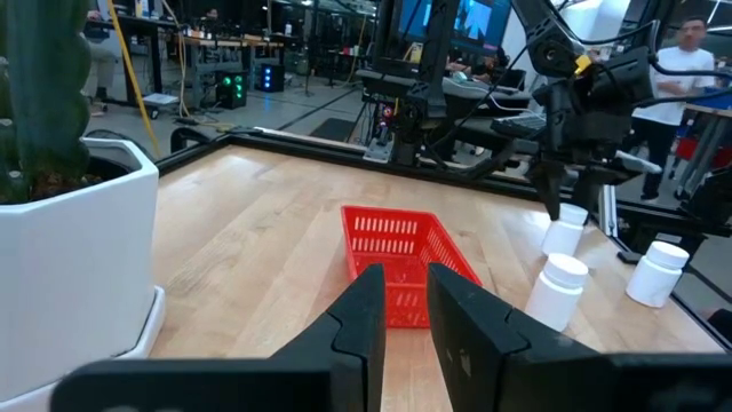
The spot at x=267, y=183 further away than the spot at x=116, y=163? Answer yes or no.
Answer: Yes
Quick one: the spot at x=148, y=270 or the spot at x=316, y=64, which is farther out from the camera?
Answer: spot at x=316, y=64
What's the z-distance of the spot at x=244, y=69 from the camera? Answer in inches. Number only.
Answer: 151.5
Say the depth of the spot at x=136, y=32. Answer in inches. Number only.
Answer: 131.3
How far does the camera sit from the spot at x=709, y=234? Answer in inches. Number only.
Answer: 27.9
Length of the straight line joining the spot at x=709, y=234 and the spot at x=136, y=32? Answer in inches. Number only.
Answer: 163.9
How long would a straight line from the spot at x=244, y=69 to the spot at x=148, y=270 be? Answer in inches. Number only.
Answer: 160.2
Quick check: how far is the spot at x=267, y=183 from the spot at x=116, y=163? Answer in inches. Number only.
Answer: 13.3
